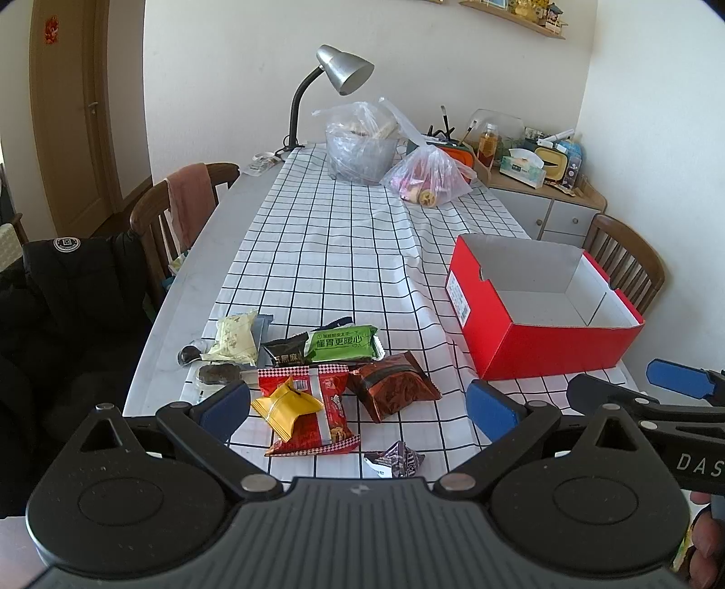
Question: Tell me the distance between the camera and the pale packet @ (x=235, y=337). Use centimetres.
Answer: 37.6 centimetres

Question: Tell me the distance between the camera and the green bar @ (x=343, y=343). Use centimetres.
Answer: 40.6 centimetres

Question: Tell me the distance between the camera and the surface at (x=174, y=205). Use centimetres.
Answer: 85.2 centimetres

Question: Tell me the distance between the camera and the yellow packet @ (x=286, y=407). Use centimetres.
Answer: 31.2 centimetres

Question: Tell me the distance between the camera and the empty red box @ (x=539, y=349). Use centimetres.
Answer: 38.7 centimetres

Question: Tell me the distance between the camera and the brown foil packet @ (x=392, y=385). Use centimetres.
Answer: 36.0 centimetres

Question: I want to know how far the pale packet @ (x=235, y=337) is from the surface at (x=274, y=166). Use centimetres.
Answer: 80.2 centimetres

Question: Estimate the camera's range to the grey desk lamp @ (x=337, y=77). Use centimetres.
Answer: 81.0 centimetres

